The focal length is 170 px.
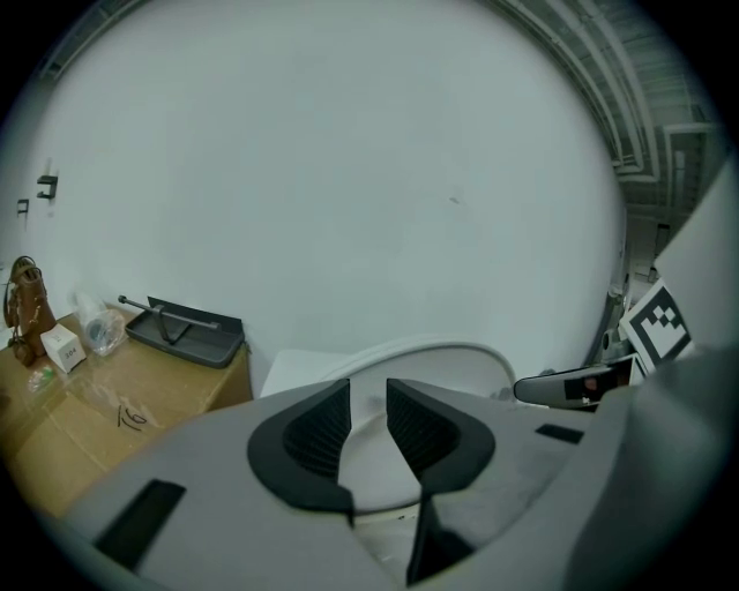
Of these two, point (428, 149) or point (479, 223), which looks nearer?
point (428, 149)

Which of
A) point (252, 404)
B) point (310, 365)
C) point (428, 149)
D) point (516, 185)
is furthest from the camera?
point (516, 185)

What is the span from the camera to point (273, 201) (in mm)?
270

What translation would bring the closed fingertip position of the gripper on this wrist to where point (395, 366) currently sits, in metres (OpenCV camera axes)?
(0.016, 0.009, 0.036)

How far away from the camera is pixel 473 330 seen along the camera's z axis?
434mm

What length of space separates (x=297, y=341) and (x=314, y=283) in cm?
13.0

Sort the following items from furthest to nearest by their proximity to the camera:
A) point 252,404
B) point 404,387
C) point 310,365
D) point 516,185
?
point 516,185 → point 310,365 → point 404,387 → point 252,404

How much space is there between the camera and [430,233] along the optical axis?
1.119 ft

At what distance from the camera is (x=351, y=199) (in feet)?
0.97

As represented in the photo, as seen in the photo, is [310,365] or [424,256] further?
[424,256]

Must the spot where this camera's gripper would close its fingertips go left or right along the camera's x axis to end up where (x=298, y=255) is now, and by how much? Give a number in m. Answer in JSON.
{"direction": "left", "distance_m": 0.136}

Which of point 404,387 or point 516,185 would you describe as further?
point 516,185

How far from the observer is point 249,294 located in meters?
0.30

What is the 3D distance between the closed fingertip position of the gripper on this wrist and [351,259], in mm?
250

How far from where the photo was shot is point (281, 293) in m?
0.32

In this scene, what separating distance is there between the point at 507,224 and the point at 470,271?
0.591 feet

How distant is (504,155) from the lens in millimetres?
322

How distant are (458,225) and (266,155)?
416 millimetres

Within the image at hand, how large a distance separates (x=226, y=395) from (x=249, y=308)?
169mm

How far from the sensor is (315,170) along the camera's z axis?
270 millimetres

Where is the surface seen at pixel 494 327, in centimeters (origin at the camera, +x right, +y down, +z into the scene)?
(37.4, 9.5, 44.7)

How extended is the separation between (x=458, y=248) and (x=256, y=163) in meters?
0.45

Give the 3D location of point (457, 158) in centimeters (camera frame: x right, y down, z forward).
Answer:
(20.1, -30.7, 30.8)

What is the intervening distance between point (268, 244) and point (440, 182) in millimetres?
366

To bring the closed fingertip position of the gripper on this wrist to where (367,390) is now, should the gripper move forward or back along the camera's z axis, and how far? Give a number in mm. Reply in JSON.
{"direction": "forward", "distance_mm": 33}

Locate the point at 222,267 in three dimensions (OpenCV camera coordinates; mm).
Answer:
(-283, -54, 279)

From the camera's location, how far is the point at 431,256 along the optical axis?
35.4 centimetres
